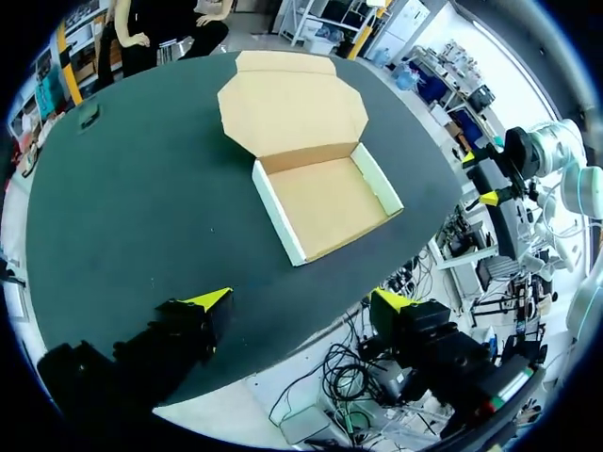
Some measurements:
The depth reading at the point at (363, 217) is 31.2 cm.
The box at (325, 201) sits 29.8 cm from the camera.
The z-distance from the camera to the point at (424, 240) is 35.2 cm.
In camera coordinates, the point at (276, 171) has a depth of 28.8 cm.
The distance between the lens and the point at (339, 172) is 32.9 cm.
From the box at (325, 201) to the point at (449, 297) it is 184.8 cm.
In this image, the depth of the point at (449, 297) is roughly 136.5 cm.
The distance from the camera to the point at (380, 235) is 31.4 cm.
